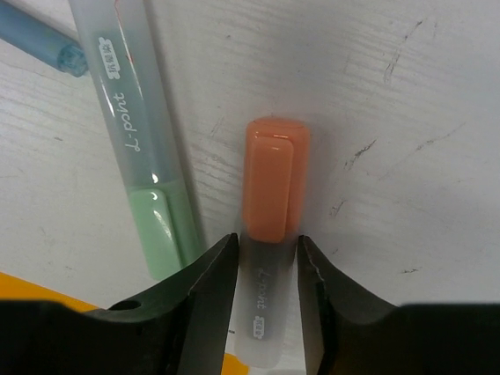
Q: Does the blue pen sit on the left-hand side of the gripper in this picture? (yes/no)
A: Yes.
Q: Does the green highlighter at (x=110, y=16) sit on the left-hand side of the gripper in this picture? (yes/no)
A: Yes.
Q: What is the separation between the fingertips and the orange highlighter at (x=276, y=158)? Roughly is fine.
A: 42 mm.
Q: distance from camera to the green highlighter at (x=110, y=16)? Roughly is fine.
A: 112 mm.
Q: How far must you still advance to be level with the blue pen? Roughly is fine.
A: 38 mm.
